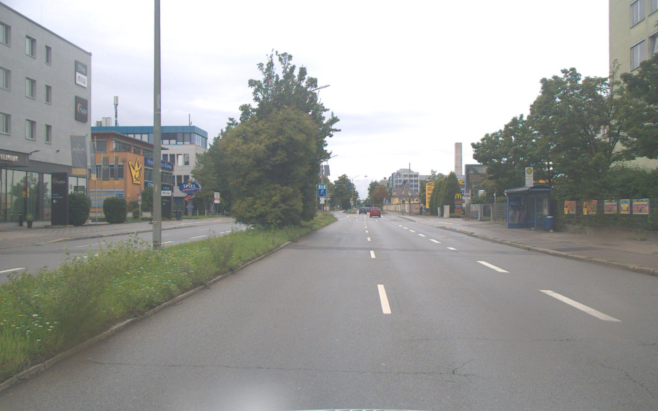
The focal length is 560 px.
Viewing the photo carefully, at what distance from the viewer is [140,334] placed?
673 cm

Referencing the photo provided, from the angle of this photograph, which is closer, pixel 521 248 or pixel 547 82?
pixel 521 248

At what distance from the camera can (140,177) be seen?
237 ft

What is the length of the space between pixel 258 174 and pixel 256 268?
11813 mm

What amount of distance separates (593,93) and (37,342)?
3015cm

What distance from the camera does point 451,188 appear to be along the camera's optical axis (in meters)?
79.7

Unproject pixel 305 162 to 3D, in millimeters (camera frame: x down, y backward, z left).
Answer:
(-2030, -28013, 1203)

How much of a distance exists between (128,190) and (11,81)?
92.5 feet

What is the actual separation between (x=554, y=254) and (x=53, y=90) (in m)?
42.8

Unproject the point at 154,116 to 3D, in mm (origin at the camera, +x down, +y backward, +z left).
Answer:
(-1799, -11852, 3688)

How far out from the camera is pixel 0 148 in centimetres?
4027

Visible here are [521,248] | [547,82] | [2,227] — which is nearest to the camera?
[521,248]

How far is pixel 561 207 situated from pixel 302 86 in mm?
16594

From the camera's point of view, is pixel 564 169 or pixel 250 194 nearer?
pixel 250 194

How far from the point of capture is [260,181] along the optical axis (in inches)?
1093

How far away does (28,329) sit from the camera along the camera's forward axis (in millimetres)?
5330

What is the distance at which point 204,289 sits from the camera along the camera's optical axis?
10.1m

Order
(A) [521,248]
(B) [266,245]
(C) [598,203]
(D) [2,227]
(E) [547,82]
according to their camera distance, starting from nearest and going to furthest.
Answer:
1. (B) [266,245]
2. (A) [521,248]
3. (C) [598,203]
4. (E) [547,82]
5. (D) [2,227]

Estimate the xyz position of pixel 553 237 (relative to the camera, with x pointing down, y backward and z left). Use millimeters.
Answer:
(1523, -28036, -11291)

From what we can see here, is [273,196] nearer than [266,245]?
No

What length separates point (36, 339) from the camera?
5.19 metres

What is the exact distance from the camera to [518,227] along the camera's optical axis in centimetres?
3816

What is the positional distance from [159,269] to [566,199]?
28.0m
